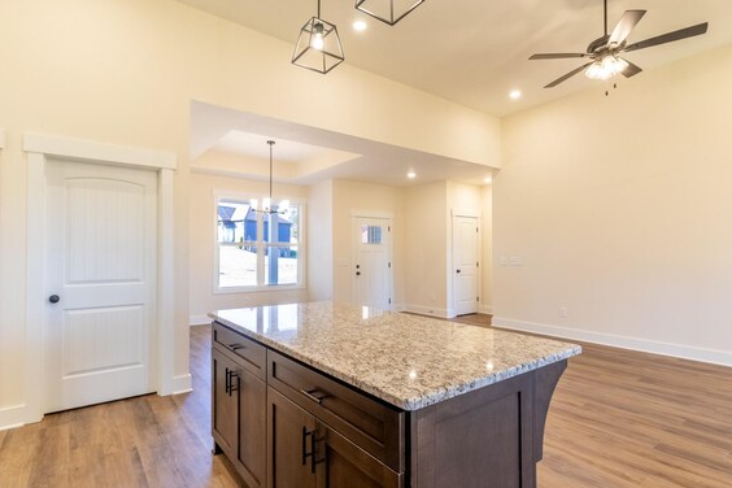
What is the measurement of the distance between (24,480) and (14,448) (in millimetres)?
495

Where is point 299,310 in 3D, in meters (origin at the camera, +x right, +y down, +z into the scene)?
(-0.42, 0.42, 2.36)

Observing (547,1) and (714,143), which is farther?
(714,143)

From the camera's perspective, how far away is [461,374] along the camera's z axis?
1152 mm

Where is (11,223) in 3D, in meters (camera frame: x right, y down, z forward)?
(-2.55, -0.14, 2.69)

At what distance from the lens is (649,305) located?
4.69 metres

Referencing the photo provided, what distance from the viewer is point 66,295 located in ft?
9.64

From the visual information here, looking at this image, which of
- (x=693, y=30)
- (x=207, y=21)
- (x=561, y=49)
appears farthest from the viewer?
(x=561, y=49)

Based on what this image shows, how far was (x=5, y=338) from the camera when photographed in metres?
2.64

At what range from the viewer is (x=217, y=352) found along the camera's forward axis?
87.4 inches

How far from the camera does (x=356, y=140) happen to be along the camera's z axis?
4.68 metres

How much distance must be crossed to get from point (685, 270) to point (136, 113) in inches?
233

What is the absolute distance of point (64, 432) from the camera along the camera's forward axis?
2539 millimetres

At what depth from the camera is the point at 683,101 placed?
4.50 meters

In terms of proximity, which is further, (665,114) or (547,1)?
(665,114)

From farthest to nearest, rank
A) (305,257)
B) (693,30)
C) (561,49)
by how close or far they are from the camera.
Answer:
(305,257)
(561,49)
(693,30)

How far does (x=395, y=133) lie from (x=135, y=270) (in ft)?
10.9

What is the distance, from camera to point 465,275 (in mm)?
7537

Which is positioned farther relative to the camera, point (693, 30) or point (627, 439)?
point (693, 30)

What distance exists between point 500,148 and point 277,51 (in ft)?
12.9

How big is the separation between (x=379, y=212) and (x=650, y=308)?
469 cm

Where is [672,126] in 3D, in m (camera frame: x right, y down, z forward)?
(3.62, -1.38, 4.57)

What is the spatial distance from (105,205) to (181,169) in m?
0.67
